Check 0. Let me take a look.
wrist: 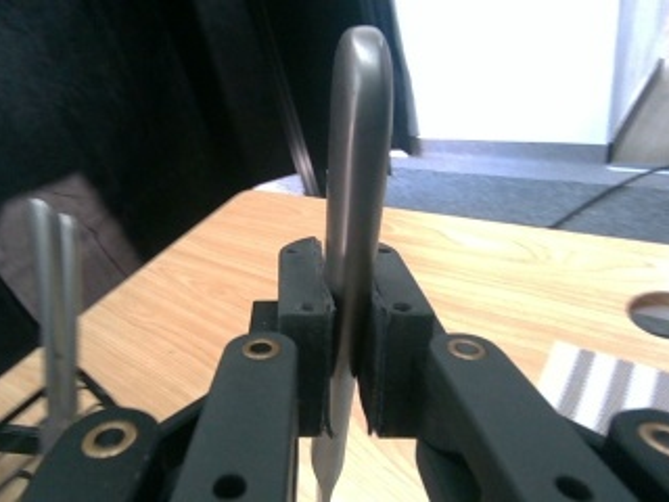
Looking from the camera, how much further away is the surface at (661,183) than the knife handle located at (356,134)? 139.7 centimetres
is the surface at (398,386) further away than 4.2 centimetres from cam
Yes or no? yes
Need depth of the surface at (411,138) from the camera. 208.0 centimetres
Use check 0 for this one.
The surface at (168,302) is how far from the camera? 52.2 centimetres
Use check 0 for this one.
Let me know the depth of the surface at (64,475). 4.7 centimetres
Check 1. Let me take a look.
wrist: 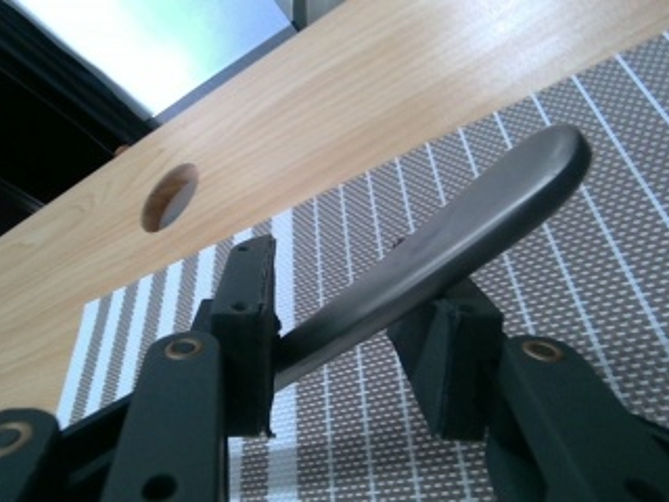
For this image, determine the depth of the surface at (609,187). 13.3 centimetres
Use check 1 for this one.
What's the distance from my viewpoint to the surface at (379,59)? 21.9 centimetres
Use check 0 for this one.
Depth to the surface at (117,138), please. 122.5 centimetres
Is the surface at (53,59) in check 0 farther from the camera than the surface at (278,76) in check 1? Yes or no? yes
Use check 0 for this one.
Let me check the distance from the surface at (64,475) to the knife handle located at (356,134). 6.0 centimetres
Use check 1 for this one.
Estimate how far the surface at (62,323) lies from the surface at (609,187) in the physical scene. 28.4 centimetres
